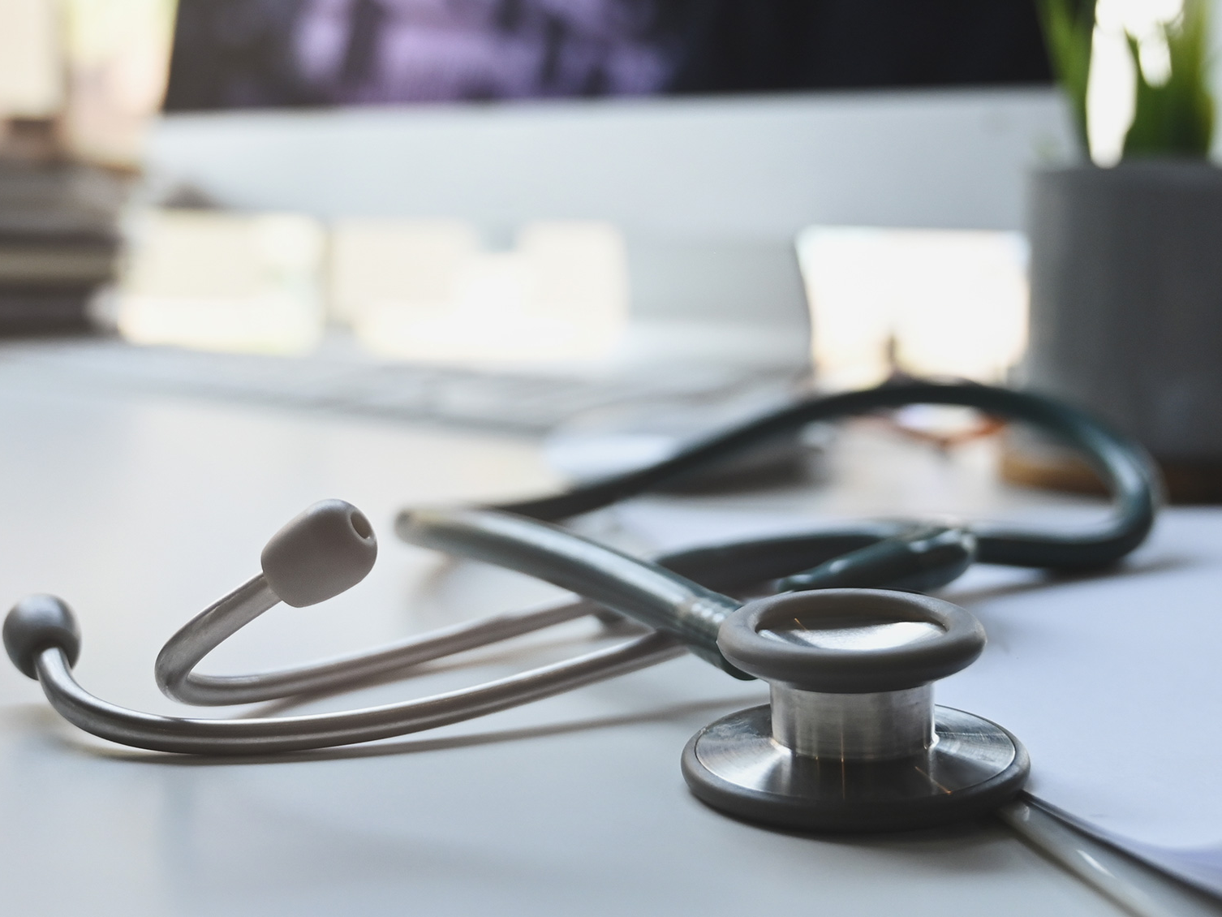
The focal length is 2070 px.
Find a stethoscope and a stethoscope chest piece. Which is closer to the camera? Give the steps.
Stethoscope: at (683, 604), depth ≈ 37.2 cm
Stethoscope chest piece: at (852, 718), depth ≈ 33.6 cm
Depths: 33.6 < 37.2
Answer: stethoscope chest piece
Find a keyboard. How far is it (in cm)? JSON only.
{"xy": [379, 380], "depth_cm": 91.0}
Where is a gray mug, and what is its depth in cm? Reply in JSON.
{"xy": [1197, 312], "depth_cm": 63.3}
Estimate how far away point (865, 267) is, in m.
1.119
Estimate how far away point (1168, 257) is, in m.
0.626
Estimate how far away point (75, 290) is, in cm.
117.9
